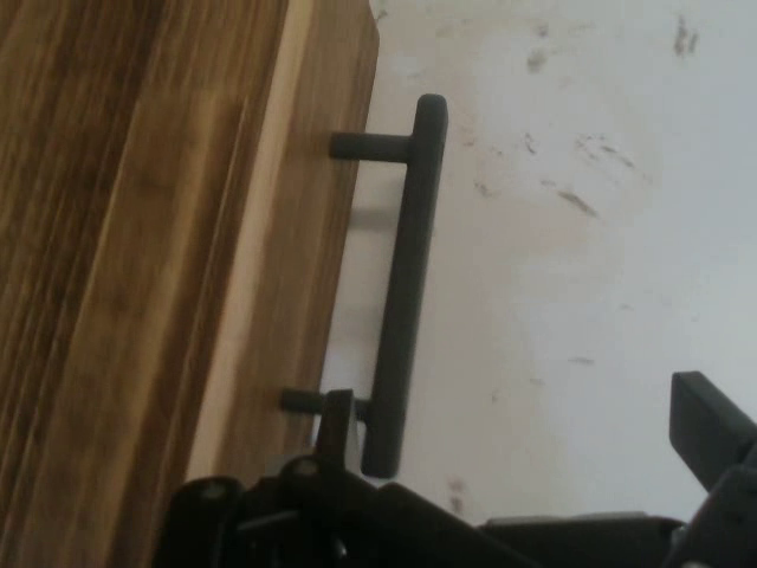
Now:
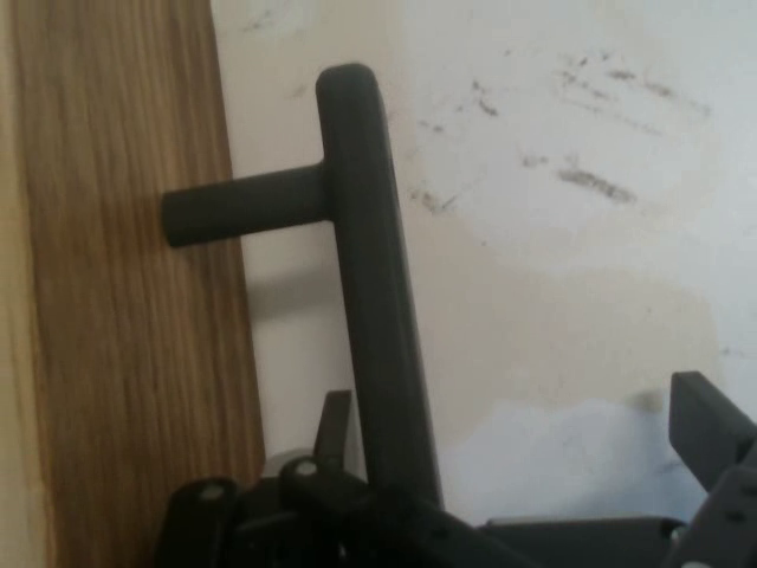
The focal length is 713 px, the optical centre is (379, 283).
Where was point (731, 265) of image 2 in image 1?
[638, 262]
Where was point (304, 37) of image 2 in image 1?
[441, 87]
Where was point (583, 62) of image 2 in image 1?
[589, 137]
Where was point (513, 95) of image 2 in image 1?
[547, 145]
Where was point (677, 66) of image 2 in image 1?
[640, 152]
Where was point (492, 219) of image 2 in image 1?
[516, 208]
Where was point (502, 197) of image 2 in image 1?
[524, 197]
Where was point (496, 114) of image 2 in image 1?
[535, 153]
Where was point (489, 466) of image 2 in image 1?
[474, 336]
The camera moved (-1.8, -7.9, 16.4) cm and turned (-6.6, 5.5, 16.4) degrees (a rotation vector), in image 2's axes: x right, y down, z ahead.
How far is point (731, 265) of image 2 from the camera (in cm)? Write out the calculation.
Same point in image 1: (638, 262)
Lens distortion: small
With the camera's turn undone = (638, 262) rotated by (6.6, -5.5, -16.4) degrees = (539, 120)
Disparity in x = 539 - 731 = -192 px
Pixels from centre = 539 - 379 = 160 px
Depth = (focal length * move right - pixels from centre * move ahead) / disparity = (713 * (-1.8) - 160 * 16.4) / (-192) = (-1283.4 - 2624) / (-192) = -3907.4 / (-192) = 20.4 cm
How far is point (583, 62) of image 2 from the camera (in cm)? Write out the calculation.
Same point in image 1: (589, 137)
Lens distortion: small
With the camera's turn undone = (589, 137) rotated by (6.6, -5.5, -16.4) degrees = (462, 9)
Disparity in x = 462 - 583 = -121 px
Pixels from centre = 462 - 379 = 83 px
Depth = (focal length * move right - pixels from centre * move ahead) / disparity = (713 * (-1.8) - 83 * 16.4) / (-121) = (-1283.4 - 1361.2) / (-121) = -2644.6 / (-121) = 21.9 cm
